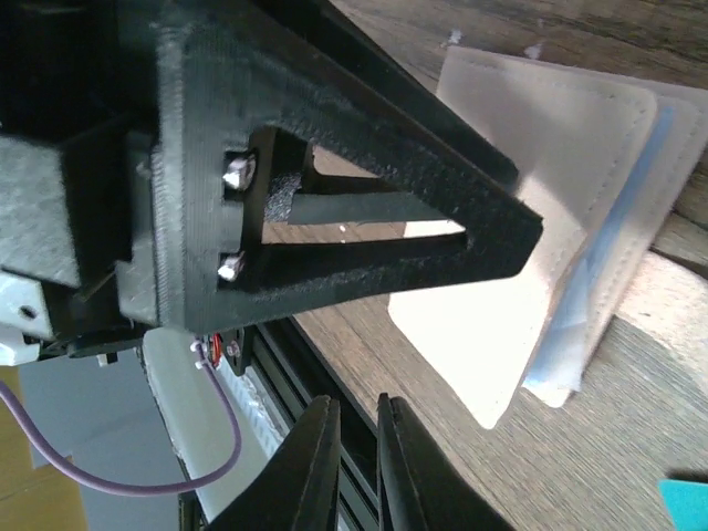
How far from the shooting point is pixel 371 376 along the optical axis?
242mm

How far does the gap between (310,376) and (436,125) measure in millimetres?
235

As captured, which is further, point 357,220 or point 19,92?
point 357,220

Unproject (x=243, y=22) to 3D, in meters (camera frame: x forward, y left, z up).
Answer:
(0.063, 0.016, 0.036)

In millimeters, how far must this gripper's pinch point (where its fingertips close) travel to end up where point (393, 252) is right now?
38

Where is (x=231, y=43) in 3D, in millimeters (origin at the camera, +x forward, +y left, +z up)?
(62, 17, 32)

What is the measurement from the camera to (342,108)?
71mm

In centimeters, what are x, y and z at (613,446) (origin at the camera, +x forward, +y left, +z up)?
(13.9, -8.5, -5.9)

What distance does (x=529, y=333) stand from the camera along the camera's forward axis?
4.80 inches

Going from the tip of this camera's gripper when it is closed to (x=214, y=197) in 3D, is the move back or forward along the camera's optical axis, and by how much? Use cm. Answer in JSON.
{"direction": "back", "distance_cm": 1.8}

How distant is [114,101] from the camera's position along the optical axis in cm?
7.3

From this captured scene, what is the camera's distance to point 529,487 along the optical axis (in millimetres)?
169

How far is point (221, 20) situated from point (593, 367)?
0.14 metres

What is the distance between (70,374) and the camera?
3564mm

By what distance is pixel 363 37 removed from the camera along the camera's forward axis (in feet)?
0.35

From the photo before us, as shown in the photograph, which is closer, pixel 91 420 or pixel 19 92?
pixel 19 92

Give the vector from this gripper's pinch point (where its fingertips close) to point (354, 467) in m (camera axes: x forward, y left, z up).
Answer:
(0.178, 0.000, -0.094)

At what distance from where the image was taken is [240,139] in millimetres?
71

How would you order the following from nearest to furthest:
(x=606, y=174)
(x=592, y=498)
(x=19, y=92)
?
1. (x=19, y=92)
2. (x=606, y=174)
3. (x=592, y=498)

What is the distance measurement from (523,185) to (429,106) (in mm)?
35

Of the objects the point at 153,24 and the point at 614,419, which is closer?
the point at 153,24

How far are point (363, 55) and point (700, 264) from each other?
0.334 ft

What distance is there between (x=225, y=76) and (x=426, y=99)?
0.06 metres

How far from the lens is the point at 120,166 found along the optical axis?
0.07m

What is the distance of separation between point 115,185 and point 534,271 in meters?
0.10

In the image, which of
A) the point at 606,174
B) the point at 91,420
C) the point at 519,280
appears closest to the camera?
the point at 606,174

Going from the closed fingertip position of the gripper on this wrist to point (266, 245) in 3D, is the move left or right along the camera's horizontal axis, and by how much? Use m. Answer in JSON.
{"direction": "left", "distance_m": 0.022}
